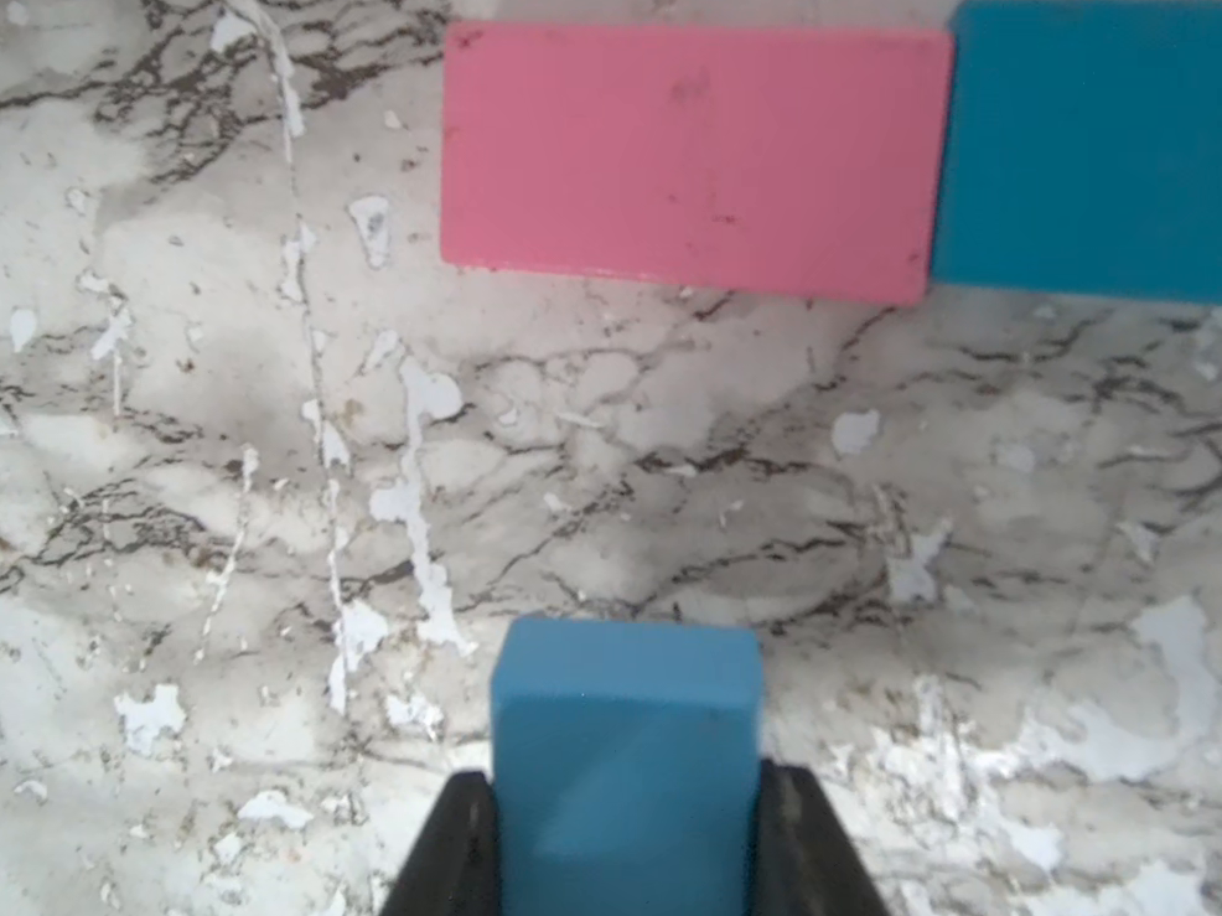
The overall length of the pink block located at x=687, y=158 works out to 5.9cm.
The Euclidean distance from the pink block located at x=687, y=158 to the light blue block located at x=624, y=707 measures 5.8cm.
